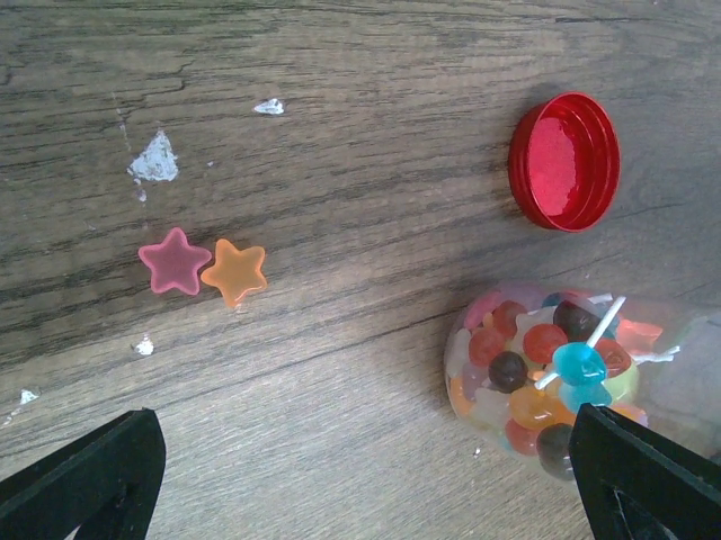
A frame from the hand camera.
Side of the jar at (519, 374) the gripper is on (as seen in the image): left
The vertical direction in the picture that takes the jar at (519, 374) to the red lid at (564, 156) is up.
The gripper backs away from the red lid at (564, 156) by moving to the left.
